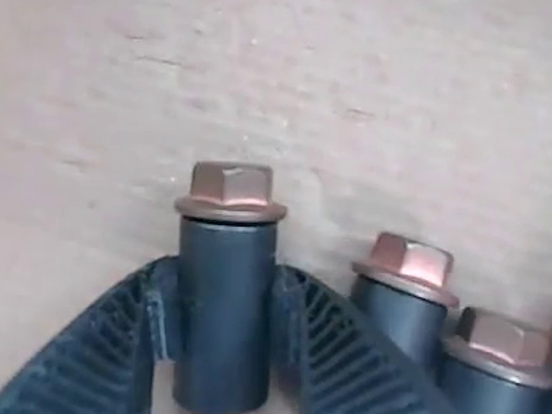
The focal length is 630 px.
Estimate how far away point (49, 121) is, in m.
0.154
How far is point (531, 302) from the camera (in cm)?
13.4
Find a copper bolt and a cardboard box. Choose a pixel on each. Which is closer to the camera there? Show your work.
Copper bolt: at (413, 266), depth ≈ 12.4 cm
Cardboard box: at (466, 27), depth ≈ 14.5 cm
Compare the depths: 12.4 < 14.5
Closer: copper bolt
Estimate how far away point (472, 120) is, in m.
0.142
